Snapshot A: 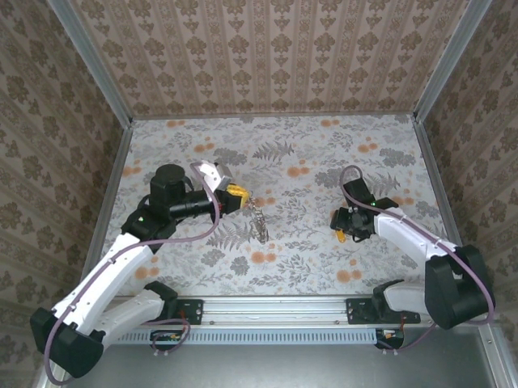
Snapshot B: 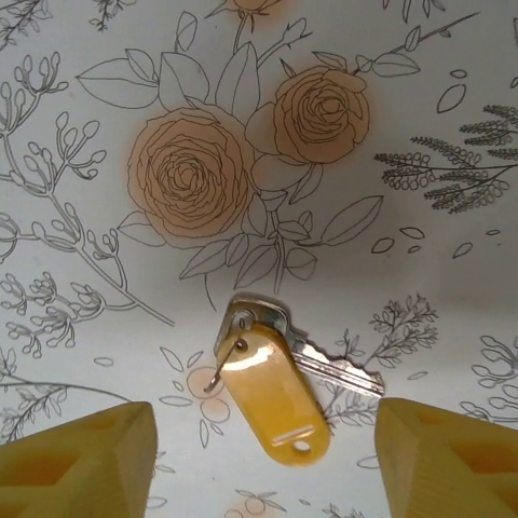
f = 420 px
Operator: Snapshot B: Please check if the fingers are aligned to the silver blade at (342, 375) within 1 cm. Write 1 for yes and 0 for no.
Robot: 0
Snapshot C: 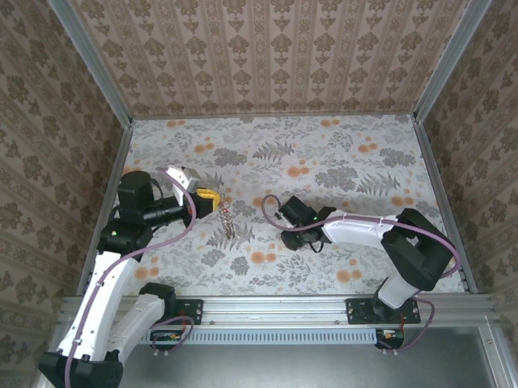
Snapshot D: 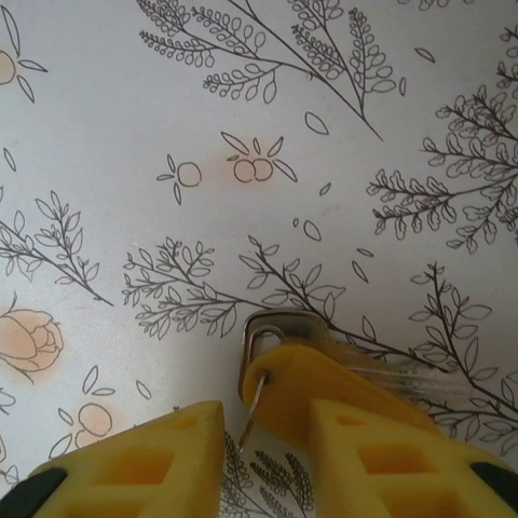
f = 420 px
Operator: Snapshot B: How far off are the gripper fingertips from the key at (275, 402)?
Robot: 3.7 cm
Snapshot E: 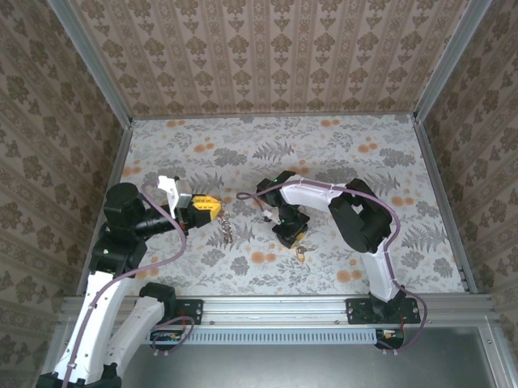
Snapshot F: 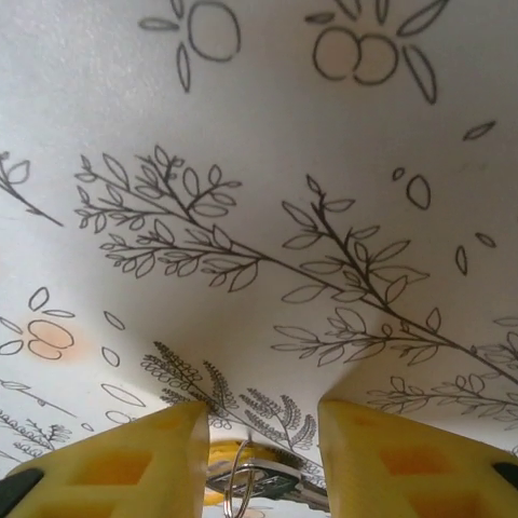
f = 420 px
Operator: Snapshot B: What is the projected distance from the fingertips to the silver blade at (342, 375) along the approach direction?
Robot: 3.1 cm
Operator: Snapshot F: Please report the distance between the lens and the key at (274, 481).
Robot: 11.2 cm
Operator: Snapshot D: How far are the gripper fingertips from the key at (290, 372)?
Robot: 1.3 cm
